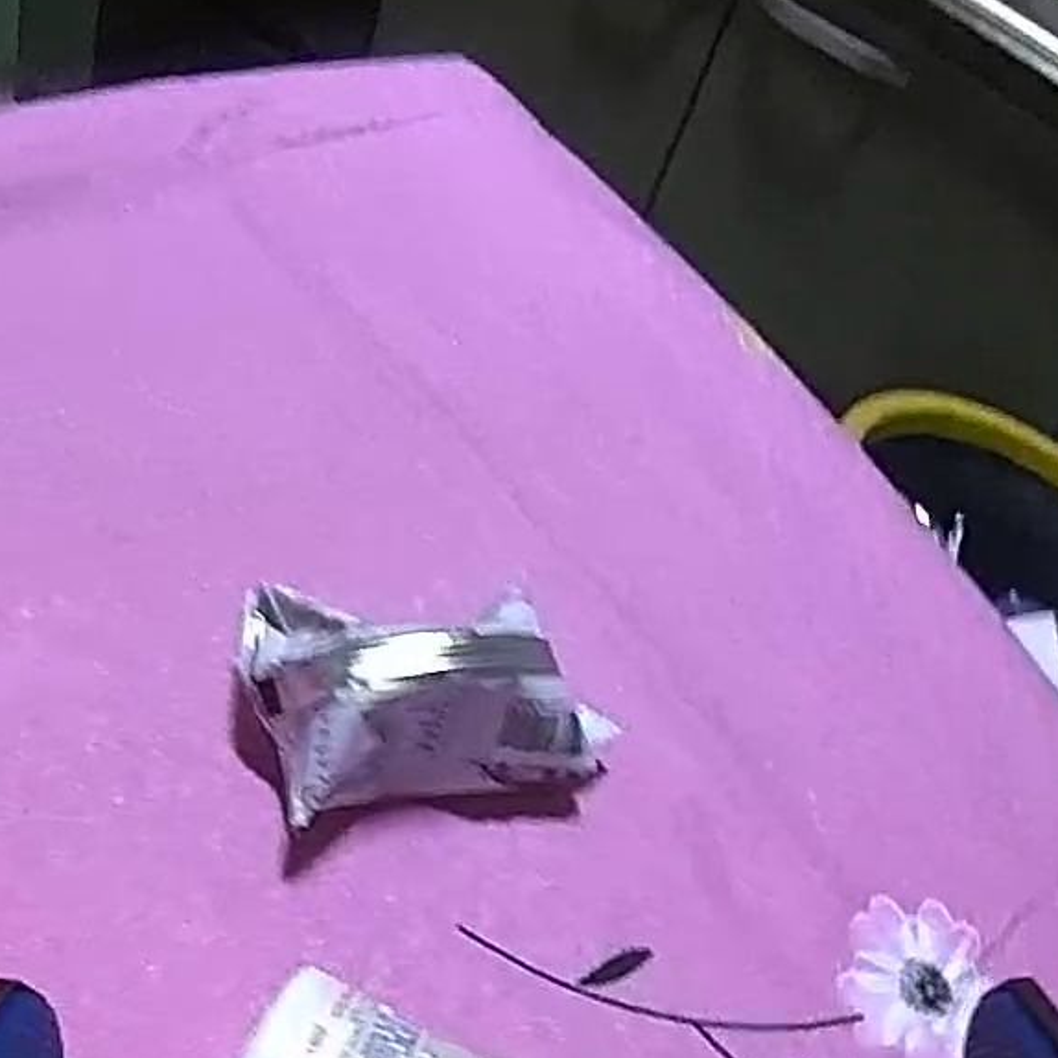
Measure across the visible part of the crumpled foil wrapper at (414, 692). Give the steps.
Actual size ≈ 7.1 cm
Endpoints: (248, 716), (562, 671)
Size in the image = √((562 − 248)² + (716 − 671)²) = 317 px
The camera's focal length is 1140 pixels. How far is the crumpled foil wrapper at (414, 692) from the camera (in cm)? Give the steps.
Distance from the camera = focal length × actual size / size in the image = 1140 × 7.1 / 317 = 25.5 cm
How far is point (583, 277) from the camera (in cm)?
41.1
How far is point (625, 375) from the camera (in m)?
0.38
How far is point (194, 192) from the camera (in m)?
0.37
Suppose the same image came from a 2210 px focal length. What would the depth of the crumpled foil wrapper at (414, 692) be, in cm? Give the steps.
Distance from the camera = focal length × actual size / size in the image = 2210 × 7.1 / 317 = 49.5 cm
